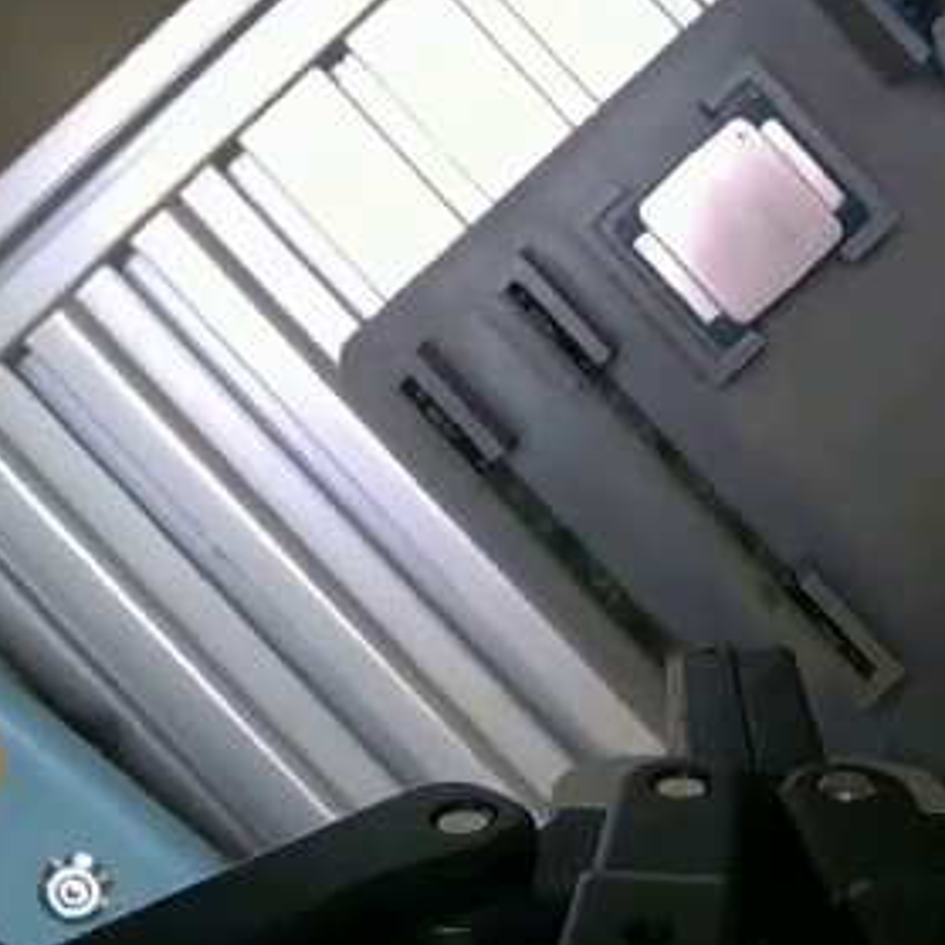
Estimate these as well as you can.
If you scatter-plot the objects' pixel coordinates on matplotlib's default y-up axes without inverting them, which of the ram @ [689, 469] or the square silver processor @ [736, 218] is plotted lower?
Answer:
The square silver processor
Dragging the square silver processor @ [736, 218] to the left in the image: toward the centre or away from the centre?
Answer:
Toward the centre
